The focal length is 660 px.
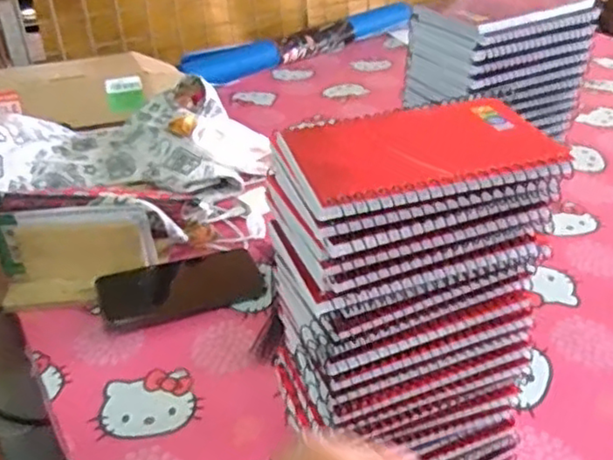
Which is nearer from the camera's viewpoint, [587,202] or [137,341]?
[137,341]

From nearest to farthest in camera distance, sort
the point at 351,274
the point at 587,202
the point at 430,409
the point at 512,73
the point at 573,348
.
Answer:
the point at 351,274 → the point at 430,409 → the point at 512,73 → the point at 573,348 → the point at 587,202

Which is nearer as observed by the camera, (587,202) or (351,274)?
(351,274)

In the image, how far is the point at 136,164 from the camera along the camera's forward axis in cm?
82.7

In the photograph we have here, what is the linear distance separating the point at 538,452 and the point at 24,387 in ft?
1.786

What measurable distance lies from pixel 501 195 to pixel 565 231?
482 millimetres

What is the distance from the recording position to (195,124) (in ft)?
2.765

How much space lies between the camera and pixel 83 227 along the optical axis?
66.4cm

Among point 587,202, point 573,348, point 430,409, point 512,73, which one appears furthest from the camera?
point 587,202

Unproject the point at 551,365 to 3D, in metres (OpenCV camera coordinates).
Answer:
(0.219, 0.121, 0.586)

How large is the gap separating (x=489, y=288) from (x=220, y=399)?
0.939ft

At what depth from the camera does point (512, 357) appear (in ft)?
1.307

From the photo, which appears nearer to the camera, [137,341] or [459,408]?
[459,408]

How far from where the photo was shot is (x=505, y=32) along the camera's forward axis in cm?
50.3

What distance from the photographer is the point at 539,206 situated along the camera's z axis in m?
0.341

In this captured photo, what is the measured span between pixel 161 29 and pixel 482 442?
1058mm

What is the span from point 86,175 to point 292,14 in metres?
0.729

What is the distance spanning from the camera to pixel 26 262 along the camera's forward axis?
2.260 ft

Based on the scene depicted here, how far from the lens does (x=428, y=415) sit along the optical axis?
0.396 m

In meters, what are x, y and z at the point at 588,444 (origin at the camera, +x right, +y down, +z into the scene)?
(0.222, 0.169, 0.514)

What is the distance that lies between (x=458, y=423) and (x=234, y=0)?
3.538 feet

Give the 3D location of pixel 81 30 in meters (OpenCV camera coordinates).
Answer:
(-0.407, -0.362, 1.195)

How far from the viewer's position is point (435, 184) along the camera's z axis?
30.7 centimetres
